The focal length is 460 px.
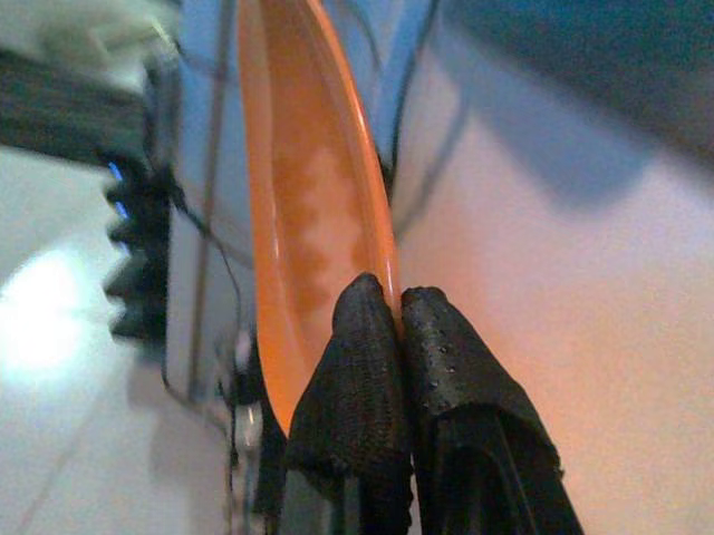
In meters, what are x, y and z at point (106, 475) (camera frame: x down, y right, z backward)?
(0.296, -0.370, -0.649)

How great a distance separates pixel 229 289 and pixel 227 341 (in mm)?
110

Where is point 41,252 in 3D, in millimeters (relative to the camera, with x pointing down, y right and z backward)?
(-41, -666, -928)

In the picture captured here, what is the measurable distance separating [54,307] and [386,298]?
0.951 meters

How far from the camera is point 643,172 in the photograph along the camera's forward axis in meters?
0.126

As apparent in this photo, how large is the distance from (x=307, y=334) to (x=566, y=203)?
0.112m

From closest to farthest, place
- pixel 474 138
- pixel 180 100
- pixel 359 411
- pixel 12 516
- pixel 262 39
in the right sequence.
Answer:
pixel 359 411
pixel 262 39
pixel 474 138
pixel 180 100
pixel 12 516

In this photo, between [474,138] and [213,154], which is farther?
[213,154]

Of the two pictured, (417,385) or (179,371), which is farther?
(179,371)

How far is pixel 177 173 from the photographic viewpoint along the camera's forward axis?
51.7 cm

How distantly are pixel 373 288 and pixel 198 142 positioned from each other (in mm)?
481

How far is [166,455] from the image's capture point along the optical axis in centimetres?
69.1

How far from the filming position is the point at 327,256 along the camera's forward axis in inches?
7.04

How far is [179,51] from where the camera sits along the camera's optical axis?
45.2cm

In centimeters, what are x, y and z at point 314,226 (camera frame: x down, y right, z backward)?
(-1.8, -1.9, -18.5)

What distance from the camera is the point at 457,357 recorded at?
0.219 feet

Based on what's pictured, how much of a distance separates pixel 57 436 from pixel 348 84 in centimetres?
78.6

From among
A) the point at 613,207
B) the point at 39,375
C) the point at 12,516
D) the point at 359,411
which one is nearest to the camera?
the point at 359,411

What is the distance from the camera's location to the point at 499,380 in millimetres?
64

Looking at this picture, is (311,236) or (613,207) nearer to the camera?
(613,207)

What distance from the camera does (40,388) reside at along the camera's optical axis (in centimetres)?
72.7

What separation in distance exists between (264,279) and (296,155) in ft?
0.203

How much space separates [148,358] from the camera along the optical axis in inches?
32.05
